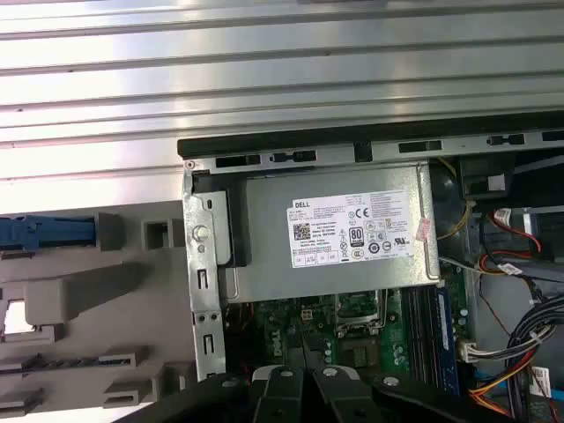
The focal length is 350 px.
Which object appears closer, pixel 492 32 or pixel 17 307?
pixel 17 307

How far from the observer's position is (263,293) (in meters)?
0.217

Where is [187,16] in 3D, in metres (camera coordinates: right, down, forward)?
(-0.104, -0.223, 0.388)

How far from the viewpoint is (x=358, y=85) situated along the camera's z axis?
1.276 ft

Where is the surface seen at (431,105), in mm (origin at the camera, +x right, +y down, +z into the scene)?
(170, -124, 390)

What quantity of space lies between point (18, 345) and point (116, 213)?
16.4 cm

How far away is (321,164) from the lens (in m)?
0.213

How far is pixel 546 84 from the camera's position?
395 mm

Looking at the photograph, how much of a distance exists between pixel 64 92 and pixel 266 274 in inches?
12.95

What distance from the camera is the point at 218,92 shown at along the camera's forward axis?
1.261 feet

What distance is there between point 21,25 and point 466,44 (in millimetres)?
499

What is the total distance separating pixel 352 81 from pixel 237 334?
0.299m

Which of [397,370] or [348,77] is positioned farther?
[348,77]

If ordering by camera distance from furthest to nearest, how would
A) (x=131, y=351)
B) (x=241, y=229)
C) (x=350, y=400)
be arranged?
(x=131, y=351), (x=241, y=229), (x=350, y=400)

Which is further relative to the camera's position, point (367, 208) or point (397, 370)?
point (397, 370)

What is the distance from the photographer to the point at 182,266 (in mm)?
369

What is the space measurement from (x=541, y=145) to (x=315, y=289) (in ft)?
0.554

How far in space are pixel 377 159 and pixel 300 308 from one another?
7.71 inches

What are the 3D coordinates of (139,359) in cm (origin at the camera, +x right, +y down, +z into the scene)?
(-14.2, 14.6, 35.0)

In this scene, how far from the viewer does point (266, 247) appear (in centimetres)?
21.8

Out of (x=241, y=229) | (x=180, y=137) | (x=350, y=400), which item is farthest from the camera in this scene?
(x=180, y=137)

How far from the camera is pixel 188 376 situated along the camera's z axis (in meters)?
0.337

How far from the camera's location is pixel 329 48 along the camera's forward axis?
390mm
